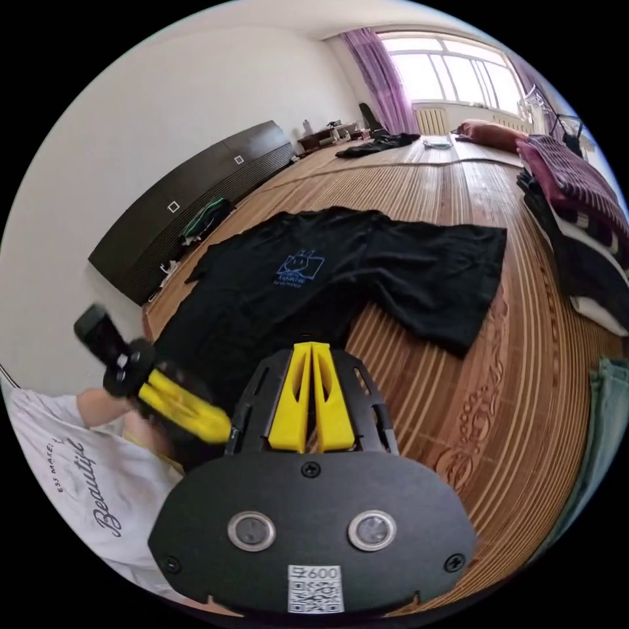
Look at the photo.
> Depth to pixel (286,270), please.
~50.8 cm
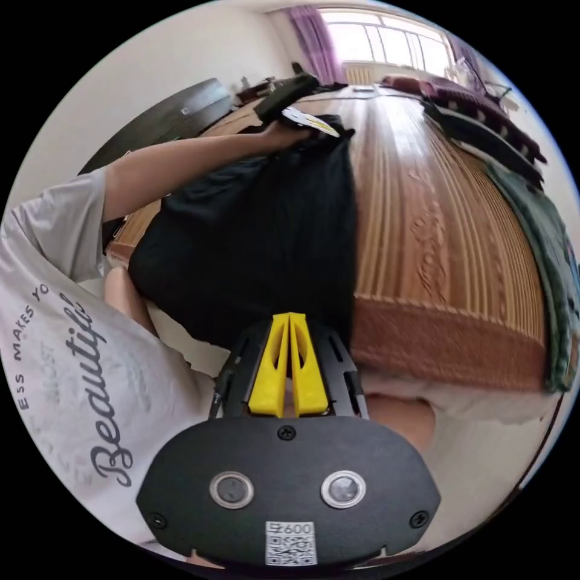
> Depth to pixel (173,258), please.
~45.0 cm
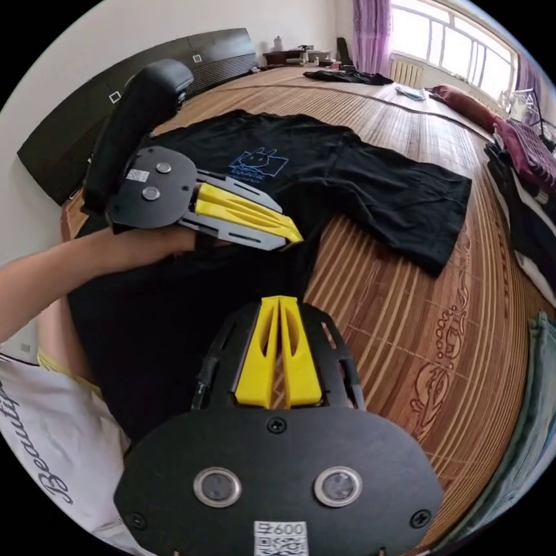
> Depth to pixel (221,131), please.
~49.3 cm
